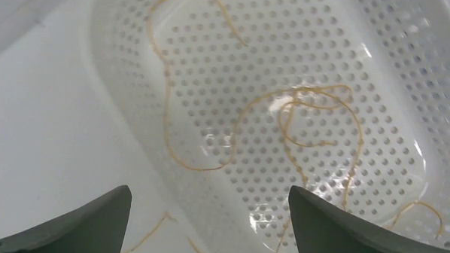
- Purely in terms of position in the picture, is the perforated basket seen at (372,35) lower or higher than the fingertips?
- higher
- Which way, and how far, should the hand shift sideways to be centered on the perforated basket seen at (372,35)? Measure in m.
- right: 0.149m
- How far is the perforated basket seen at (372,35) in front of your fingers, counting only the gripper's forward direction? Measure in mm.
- 172mm
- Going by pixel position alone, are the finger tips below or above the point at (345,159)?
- below
